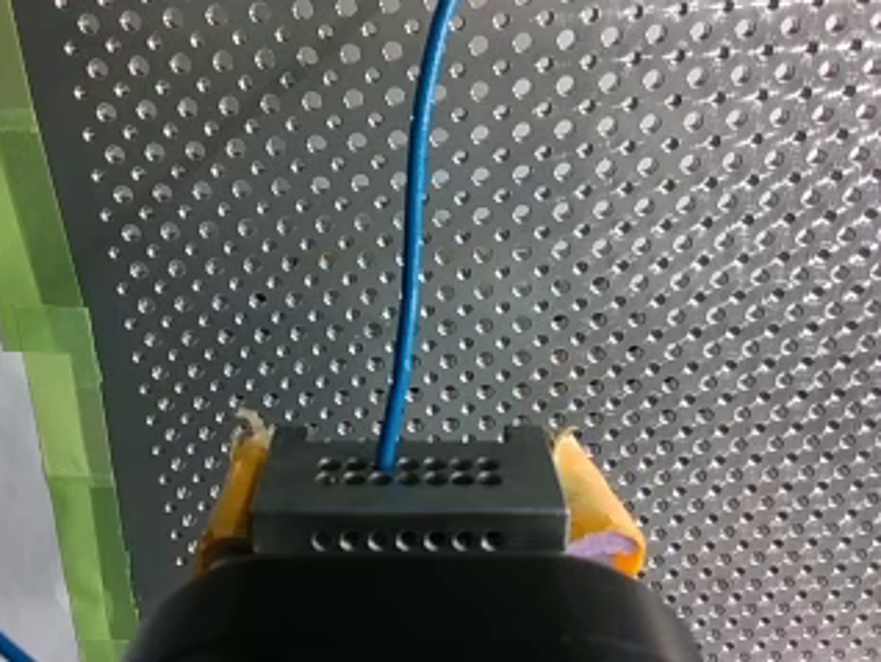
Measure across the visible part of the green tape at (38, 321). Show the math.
Real size ≈ 5.0 cm
Endpoints: (1, 331), (87, 310)
Size in pixels = √((87 - 1)² + (331 - 310)²) = 89 px
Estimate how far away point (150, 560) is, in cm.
52.0
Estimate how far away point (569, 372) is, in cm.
45.7
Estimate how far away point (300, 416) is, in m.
0.472
